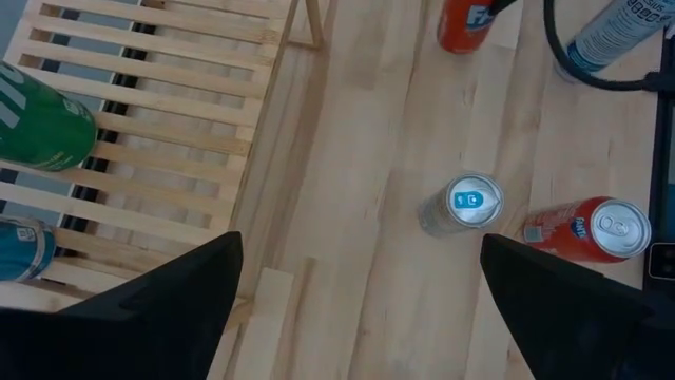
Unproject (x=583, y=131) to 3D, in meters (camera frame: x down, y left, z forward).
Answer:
(-0.085, -0.333, 0.461)

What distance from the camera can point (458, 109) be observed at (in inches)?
18.56

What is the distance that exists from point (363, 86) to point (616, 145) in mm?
352

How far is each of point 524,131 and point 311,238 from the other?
32.3cm

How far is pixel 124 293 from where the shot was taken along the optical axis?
0.211 ft

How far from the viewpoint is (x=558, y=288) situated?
7.7 centimetres

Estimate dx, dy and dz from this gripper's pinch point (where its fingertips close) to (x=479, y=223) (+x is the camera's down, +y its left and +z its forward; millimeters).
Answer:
(8, -118, 202)

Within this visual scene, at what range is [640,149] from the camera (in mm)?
454

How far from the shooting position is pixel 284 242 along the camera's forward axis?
0.447m

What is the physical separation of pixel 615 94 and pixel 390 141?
1.051 feet

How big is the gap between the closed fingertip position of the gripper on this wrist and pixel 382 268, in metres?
0.340

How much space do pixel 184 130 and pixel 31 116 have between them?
101 mm

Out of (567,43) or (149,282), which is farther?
(567,43)

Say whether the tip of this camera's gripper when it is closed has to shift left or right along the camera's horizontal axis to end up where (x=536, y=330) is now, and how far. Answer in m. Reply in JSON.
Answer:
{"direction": "right", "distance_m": 0.039}

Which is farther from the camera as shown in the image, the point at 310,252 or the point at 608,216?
the point at 310,252

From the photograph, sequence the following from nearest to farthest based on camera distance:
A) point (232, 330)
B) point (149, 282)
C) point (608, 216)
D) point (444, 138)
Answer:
1. point (149, 282)
2. point (608, 216)
3. point (232, 330)
4. point (444, 138)

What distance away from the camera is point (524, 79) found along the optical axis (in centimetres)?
47.6

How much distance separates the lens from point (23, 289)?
278 mm

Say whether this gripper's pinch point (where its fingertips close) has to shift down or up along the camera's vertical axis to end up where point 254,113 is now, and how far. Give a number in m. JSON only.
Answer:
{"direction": "up", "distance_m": 0.090}

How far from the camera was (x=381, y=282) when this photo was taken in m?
0.435

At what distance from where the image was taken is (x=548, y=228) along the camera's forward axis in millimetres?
377

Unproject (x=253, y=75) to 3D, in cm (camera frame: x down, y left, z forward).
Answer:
(-10.6, 7.7, 30.6)

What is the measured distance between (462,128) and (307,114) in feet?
0.703

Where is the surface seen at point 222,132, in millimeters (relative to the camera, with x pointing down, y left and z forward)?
(-54, 103, 299)

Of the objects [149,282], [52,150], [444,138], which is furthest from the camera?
[444,138]

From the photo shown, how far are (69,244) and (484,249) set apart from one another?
0.325 meters

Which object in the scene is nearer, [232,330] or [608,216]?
[608,216]
